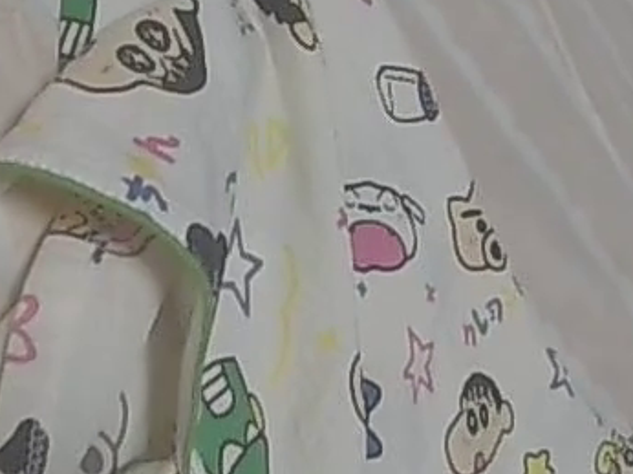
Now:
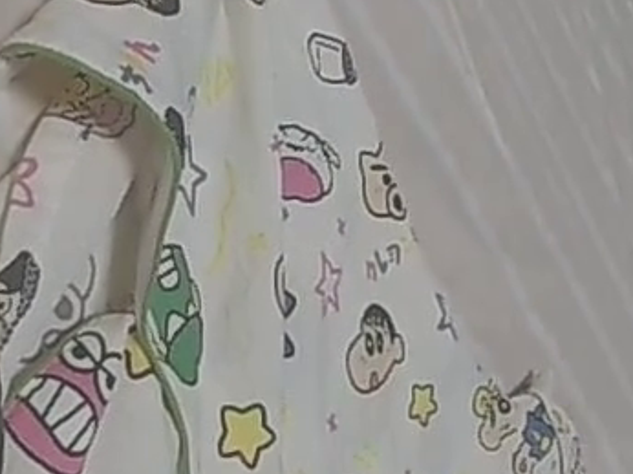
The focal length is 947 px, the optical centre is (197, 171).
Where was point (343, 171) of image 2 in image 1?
[428, 225]
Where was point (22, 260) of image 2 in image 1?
[25, 432]
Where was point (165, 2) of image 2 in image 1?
[186, 75]
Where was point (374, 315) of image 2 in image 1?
[475, 386]
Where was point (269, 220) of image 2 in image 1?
[341, 306]
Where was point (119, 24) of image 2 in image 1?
[127, 117]
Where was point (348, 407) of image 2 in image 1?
out of view
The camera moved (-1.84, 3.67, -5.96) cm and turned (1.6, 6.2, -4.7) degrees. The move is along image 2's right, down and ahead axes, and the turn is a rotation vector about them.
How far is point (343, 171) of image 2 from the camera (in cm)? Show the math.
In image 1: (428, 225)
Lens distortion: small
Without the rotation = (428, 225) rotated by (-1.6, -6.2, 4.7) degrees = (316, 265)
Disparity in y = 265 - 171 = 94 px
Pixels from centre = 265 - 171 = 94 px
Depth = (focal length * move down - pixels from centre * move ahead) / disparity = (947 * 3.67 - 94 * (-5.96)) / 94 = (3475.49 - (-560.24)) / 94 = 4035.73 / 94 = 42.9 cm
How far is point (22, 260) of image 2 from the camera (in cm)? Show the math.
In image 1: (25, 432)
Lens distortion: too large to triangulate
Depth ~ 26.8 cm
